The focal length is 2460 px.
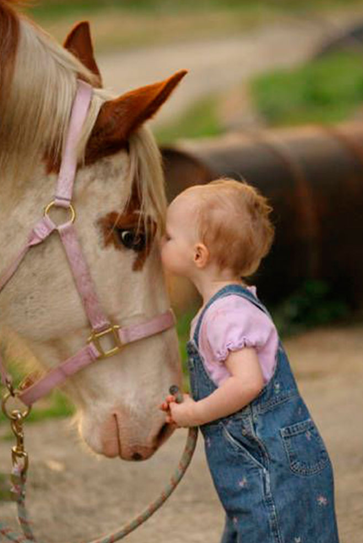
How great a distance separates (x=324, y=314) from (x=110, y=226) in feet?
27.3

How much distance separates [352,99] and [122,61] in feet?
22.6

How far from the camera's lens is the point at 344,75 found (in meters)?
25.0

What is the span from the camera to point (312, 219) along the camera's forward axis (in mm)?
13367

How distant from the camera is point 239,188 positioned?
5.18m

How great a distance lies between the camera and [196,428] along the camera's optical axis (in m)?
5.43

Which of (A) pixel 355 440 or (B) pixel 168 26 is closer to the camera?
(A) pixel 355 440

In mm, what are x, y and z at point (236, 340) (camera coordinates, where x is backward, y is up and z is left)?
(-5034, -141, -112)

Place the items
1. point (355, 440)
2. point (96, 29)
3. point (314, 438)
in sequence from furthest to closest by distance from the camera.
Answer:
point (96, 29), point (355, 440), point (314, 438)

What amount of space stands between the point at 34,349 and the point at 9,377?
0.09m

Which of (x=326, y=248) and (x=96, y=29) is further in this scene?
(x=96, y=29)

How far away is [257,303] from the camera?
5261 mm

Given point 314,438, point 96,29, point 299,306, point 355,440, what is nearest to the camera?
point 314,438

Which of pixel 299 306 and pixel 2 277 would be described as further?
pixel 299 306

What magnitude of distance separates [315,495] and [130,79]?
2144cm

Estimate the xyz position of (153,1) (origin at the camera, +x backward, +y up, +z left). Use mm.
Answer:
(-42937, 4715, 491)

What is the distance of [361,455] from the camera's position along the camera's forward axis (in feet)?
29.3

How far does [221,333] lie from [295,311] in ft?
27.5

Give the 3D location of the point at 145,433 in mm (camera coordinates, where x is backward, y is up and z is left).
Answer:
(-5447, -359, 81)

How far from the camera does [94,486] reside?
335 inches

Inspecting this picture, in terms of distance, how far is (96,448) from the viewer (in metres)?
5.52

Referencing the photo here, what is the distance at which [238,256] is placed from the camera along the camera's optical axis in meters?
5.17

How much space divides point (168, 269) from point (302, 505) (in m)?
0.62
